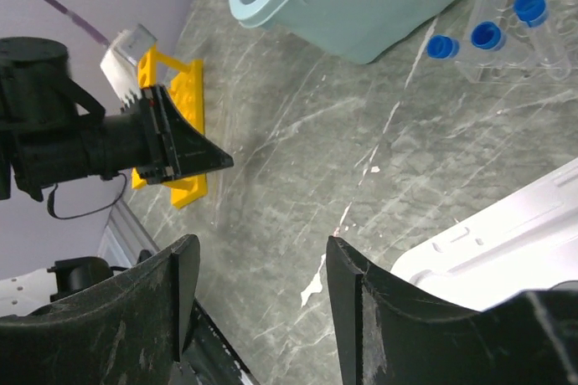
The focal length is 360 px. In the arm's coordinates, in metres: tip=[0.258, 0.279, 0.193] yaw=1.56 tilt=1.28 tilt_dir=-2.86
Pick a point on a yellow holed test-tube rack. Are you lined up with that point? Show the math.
Yellow holed test-tube rack: pixel (189, 188)
Spot straight below the gripper: (431, 271)
Offset right in the image ≈ -0.328 m
Offset up in the image ≈ 0.139 m
Image right, in the arm's axes = (cos(yaw), sin(yaw)) = (cos(1.56), sin(1.56)) = (0.011, 1.000)
Image up, in the arm's axes = (-sin(yaw), cos(yaw)) = (-1.000, 0.011)
Move = offset right × image right + offset up × image up = -0.328 × (0.011, 1.000) + 0.139 × (-1.000, 0.011) = (-0.143, -0.326) m
Target = tip + move = (0.258, 0.279) + (-0.143, -0.326) = (0.115, -0.047) m
Distance to move = √((-0.143)² + (-0.326)²) = 0.356 m
Lined up (within 0.02 m)? 0.356 ≥ 0.02, so no
